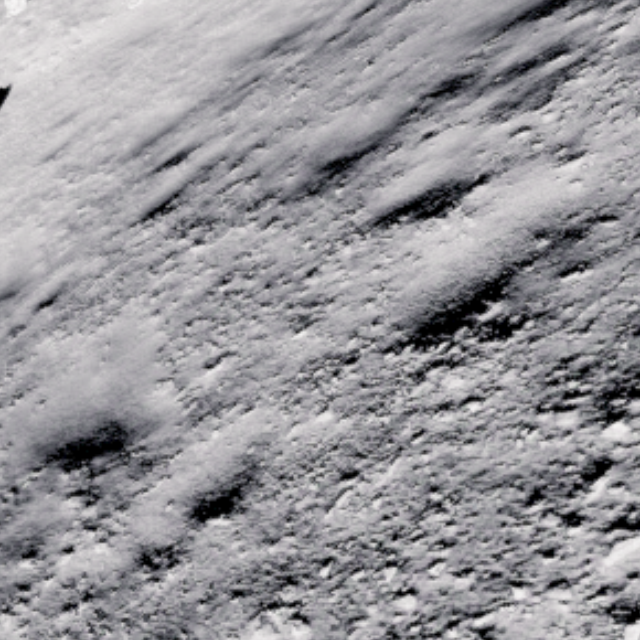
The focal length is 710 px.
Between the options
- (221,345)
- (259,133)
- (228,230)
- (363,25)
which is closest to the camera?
(221,345)

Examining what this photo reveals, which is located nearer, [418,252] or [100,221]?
[418,252]

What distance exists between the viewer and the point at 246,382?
3767 millimetres

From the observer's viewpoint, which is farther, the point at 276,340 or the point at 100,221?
the point at 100,221

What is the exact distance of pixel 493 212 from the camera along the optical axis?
12.3 ft

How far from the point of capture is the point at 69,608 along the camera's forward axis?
10.2 feet

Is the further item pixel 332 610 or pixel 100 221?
pixel 100 221

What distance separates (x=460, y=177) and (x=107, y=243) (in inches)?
150

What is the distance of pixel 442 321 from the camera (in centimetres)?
330

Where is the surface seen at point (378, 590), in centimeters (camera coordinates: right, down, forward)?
(20, 93, 231)

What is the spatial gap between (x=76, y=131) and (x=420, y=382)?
857 centimetres

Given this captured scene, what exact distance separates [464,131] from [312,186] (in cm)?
110

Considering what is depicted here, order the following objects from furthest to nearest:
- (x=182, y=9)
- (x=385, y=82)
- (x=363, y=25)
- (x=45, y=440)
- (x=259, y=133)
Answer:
1. (x=182, y=9)
2. (x=363, y=25)
3. (x=259, y=133)
4. (x=385, y=82)
5. (x=45, y=440)

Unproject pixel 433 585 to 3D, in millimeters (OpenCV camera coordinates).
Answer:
(368, 870, 2214)

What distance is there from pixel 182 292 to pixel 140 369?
749mm

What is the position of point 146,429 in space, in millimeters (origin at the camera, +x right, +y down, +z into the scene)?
(-1006, 639, 3952)

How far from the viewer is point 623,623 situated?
1.83 m

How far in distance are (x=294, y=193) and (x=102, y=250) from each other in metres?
2.39

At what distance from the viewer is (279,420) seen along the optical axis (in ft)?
11.1

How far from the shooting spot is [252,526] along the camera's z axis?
2905mm

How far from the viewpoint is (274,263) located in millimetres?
4608

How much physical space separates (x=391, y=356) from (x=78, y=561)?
6.13 ft

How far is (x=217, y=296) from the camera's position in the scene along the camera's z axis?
185 inches
